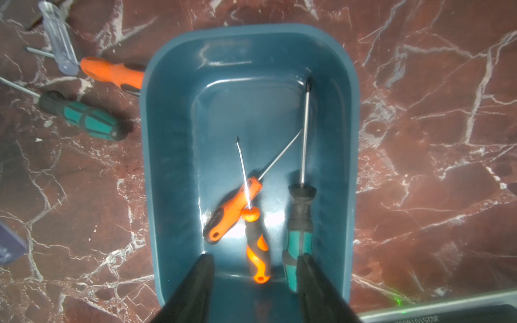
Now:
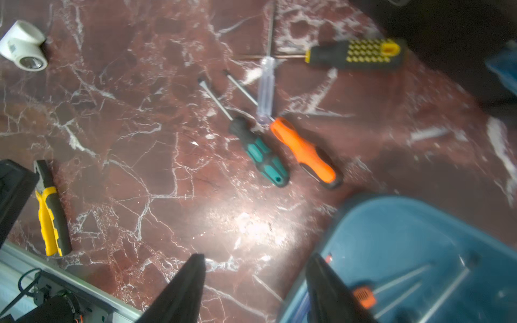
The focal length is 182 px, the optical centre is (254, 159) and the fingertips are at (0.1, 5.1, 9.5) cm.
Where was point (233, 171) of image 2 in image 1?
[87, 144]
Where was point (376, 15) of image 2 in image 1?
out of view
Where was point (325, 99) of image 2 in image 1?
[125, 18]
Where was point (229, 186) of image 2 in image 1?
[92, 162]
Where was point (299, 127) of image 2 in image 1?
[115, 59]
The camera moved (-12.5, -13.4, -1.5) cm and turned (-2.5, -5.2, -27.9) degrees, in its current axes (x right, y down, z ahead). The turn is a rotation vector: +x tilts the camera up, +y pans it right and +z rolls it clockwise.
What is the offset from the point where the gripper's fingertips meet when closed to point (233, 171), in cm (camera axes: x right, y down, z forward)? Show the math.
Same point in image 1: (87, 144)
Lens distortion: small
Without the rotation = (87, 144) rotated by (2.5, 5.2, 27.9) degrees = (139, 69)
Disparity in y = 69 - 171 = -102 px
Pixels from centre = 69 - 159 = -90 px
Depth = (focal length × move down - pixels from centre × move ahead) / disparity = (182 × (-13.4) - (-90) × (-1.5)) / (-102) = (-2438.8 - 135) / (-102) = -2573.8 / (-102) = 25.2 cm
Right of the camera = (x - centre x) × depth / focal length = (233 - 254) × 25.2 / 182 = -2.9 cm
Down from the camera = (y - centre y) × depth / focal length = (171 - 159) × 25.2 / 182 = 1.7 cm
From the fingertips = (right, down, depth) - fingertips = (-2.9, 1.7, 25.2) - (0.1, 5.1, 9.5) = (-3.0, -3.4, 15.7) cm
Between the fingers? no
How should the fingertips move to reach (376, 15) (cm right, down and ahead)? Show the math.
Same point in image 1: out of view, so can't triangulate
Depth ≈ 18.8 cm
Right of the camera ≈ 12.7 cm
Down from the camera ≈ -13.9 cm
From the fingertips = (right, down, depth) - fingertips = (12.7, -13.9, 18.8) - (0.1, 5.1, 9.5) = (12.6, -19.0, 9.3) cm
Between the fingers? no
